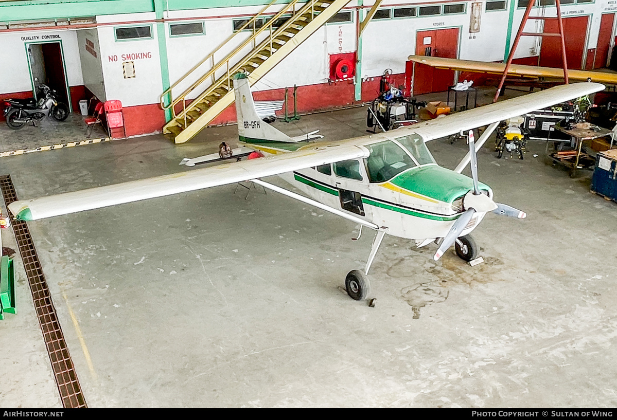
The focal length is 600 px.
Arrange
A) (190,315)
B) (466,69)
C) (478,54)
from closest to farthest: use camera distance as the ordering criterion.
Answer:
1. (190,315)
2. (466,69)
3. (478,54)

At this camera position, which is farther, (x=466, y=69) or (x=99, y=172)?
(x=466, y=69)

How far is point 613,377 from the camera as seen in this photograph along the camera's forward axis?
804 centimetres

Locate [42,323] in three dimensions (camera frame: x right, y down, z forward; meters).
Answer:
(-4.17, 1.79, 9.44)

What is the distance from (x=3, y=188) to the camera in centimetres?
1436

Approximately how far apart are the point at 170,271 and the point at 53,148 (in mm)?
8418

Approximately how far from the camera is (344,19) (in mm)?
20062

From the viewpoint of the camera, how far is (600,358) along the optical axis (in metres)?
8.42

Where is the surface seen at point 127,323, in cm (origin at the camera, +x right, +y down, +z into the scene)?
(-281, 177, 934)

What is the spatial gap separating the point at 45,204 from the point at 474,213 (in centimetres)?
594

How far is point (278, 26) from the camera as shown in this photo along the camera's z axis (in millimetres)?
19094

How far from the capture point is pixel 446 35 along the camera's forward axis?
868 inches

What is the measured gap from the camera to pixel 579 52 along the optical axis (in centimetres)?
2552

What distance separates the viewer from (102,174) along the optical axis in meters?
15.3

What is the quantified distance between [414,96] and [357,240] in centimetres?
1186

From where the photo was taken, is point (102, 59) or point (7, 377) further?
point (102, 59)

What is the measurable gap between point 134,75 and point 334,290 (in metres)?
10.7

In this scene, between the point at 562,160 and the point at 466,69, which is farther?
the point at 466,69

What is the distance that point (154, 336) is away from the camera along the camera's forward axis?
903 cm

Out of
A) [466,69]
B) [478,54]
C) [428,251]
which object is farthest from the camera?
[478,54]

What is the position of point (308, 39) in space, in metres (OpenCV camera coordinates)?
(0.00, -5.61, 19.77)

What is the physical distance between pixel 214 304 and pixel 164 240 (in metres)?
2.61

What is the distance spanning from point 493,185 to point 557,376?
6769mm
